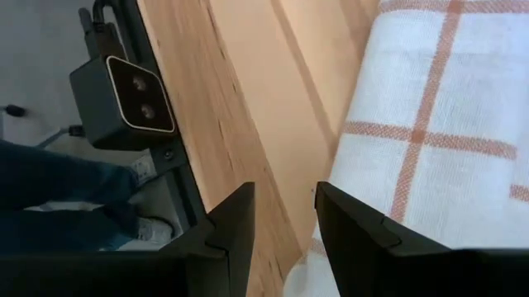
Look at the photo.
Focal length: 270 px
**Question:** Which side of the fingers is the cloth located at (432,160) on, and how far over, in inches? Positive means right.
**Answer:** +3.2

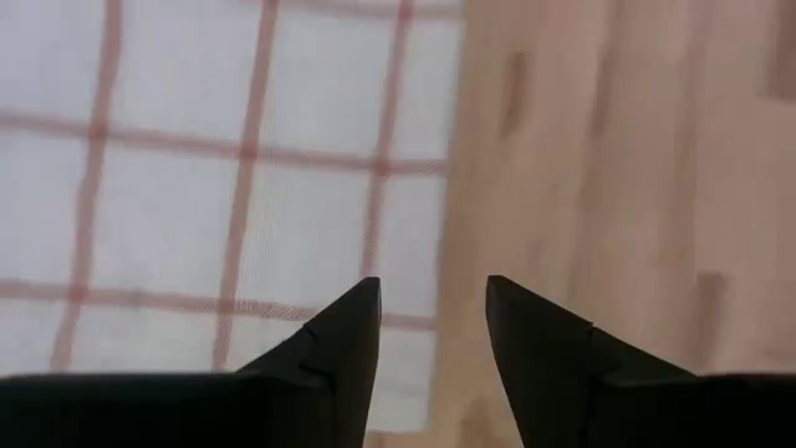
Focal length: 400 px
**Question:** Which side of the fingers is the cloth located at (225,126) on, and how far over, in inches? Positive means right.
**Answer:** -3.3

